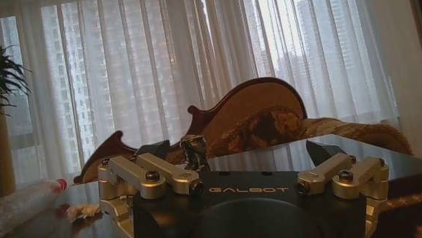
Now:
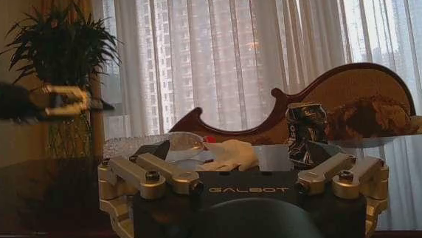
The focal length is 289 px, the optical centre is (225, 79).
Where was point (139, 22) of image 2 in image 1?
[48, 47]
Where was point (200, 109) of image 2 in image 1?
[120, 133]
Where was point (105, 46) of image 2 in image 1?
[9, 76]
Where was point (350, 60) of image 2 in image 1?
[255, 75]
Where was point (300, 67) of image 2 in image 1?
[214, 83]
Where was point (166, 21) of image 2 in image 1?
[80, 46]
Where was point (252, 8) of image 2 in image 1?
[166, 30]
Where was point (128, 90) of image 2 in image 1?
[40, 119]
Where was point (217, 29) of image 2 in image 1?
[134, 54]
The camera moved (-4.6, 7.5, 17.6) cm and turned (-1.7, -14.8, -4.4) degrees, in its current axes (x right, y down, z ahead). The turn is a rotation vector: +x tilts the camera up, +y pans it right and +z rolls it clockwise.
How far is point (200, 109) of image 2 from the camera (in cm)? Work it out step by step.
In image 1: (120, 133)
Lens distortion: small
Corrected for the turn = (120, 133) rotated by (1.7, 14.8, 4.4) degrees = (196, 116)
Disparity in y = 116 - 109 = 7 px, too small to triangulate
Depth ~ 202.0 cm
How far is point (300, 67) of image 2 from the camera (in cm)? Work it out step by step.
In image 1: (214, 83)
Lens distortion: small
Corrected for the turn = (214, 83) rotated by (1.7, 14.8, 4.4) degrees = (290, 76)
Disparity in x = 290 - 300 = -10 px
Pixels from centre = 290 - 225 = 65 px
Depth = (focal length * move right - pixels from centre * move ahead) / disparity = (289 * (-4.6) - 65 * 17.6) / (-10) = (-1329.4 - 1144) / (-10) = -2473.4 / (-10) = 247.3 cm
